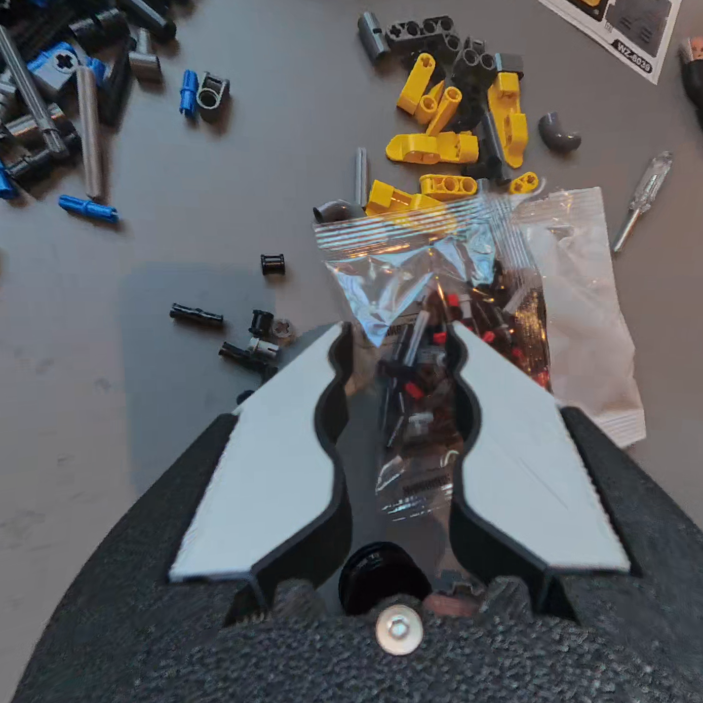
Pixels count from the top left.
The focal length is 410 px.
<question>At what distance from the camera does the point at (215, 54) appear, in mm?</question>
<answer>163 mm.</answer>
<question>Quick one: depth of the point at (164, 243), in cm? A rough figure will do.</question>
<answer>15 cm.</answer>
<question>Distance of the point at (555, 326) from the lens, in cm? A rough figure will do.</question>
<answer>15 cm.</answer>
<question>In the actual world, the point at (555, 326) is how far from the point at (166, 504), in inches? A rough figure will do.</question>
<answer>6 in.</answer>
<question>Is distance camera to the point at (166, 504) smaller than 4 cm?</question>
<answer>No.</answer>
